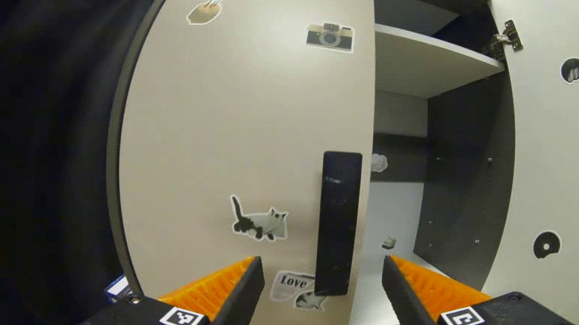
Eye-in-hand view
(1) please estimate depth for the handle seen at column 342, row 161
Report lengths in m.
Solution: That's 0.179 m.
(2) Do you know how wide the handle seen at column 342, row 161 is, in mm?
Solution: Best guess: 29 mm.
